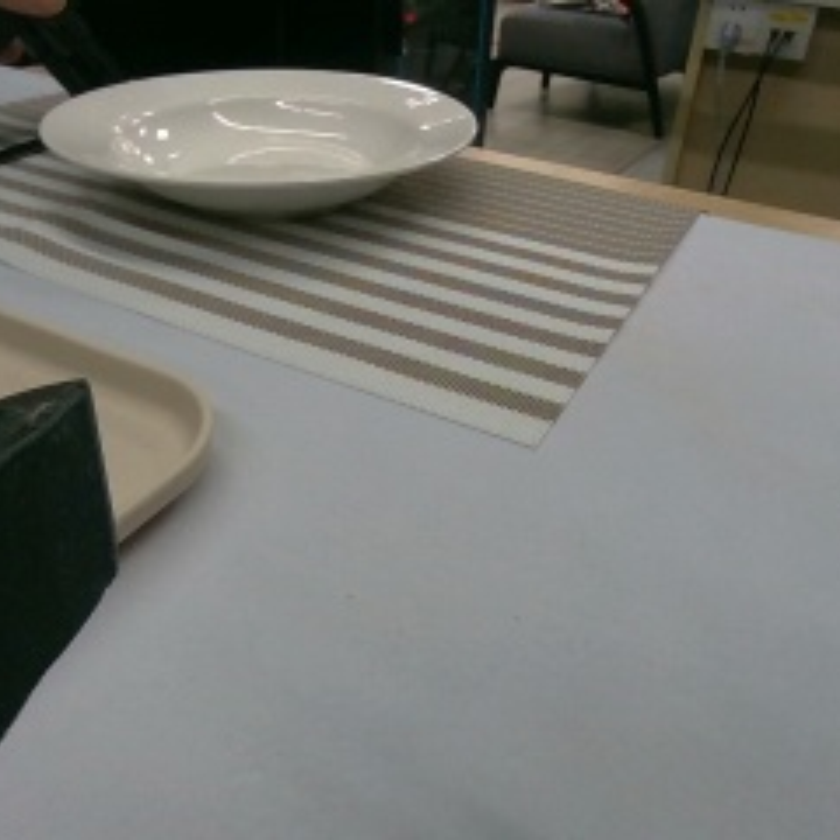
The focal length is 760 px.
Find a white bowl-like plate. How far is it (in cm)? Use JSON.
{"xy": [243, 141], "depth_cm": 43.7}
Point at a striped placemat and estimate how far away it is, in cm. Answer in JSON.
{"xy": [449, 295], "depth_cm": 30.5}
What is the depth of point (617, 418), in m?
0.240
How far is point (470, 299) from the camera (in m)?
0.304
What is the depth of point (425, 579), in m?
0.183
